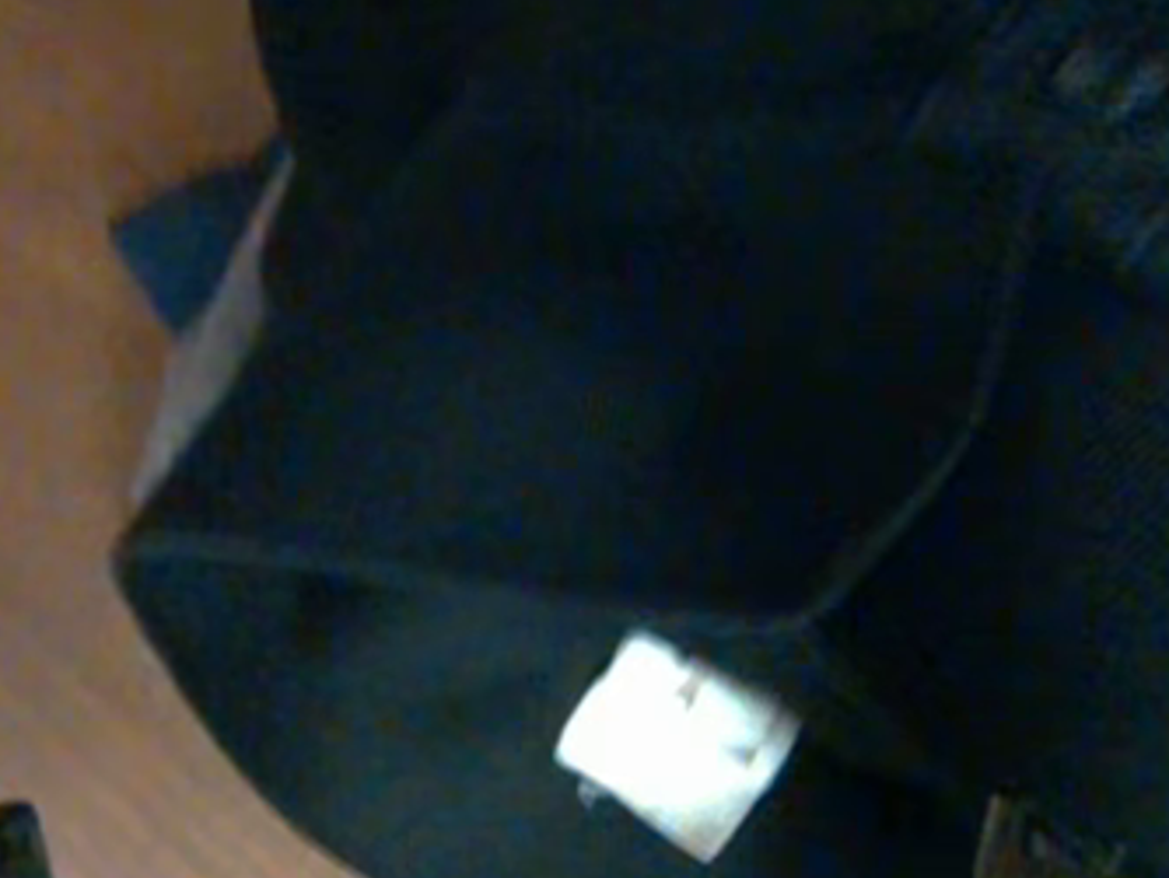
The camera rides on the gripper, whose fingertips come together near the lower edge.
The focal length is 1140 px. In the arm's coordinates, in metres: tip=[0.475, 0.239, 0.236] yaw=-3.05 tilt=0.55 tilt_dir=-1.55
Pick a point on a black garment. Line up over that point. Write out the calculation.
Black garment: at (953, 264)
Going straight down, the gripper lands at: (486, 644)
Offset right in the picture ≈ 0.078 m
Offset up in the picture ≈ 0.076 m
Picture right, in the arm's axes = (cos(yaw), sin(yaw)) = (cos(-3.05), sin(-3.05)) = (-0.996, -0.091)
Picture up, in the arm's axes = (-sin(yaw), cos(yaw)) = (0.091, -0.996)
Move = offset right × picture right + offset up × picture up = 0.078 × (-0.996, -0.091) + 0.076 × (0.091, -0.996) = (-0.071, -0.083) m
Goal = tip + move = (0.475, 0.239) + (-0.071, -0.083) = (0.404, 0.156) m
Length of the move = √((-0.071)² + (-0.083)²) = 0.109 m
Lined up before the move (within 0.02 m)? 0.109 ≥ 0.02, so no
